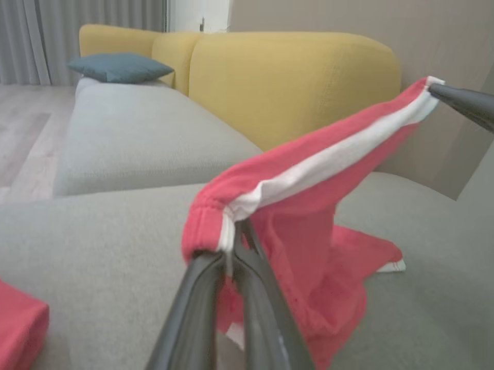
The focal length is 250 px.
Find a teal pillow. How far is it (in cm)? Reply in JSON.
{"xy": [122, 67], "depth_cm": 144.2}
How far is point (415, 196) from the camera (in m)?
0.529
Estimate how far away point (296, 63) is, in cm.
68.2
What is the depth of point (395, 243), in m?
0.353
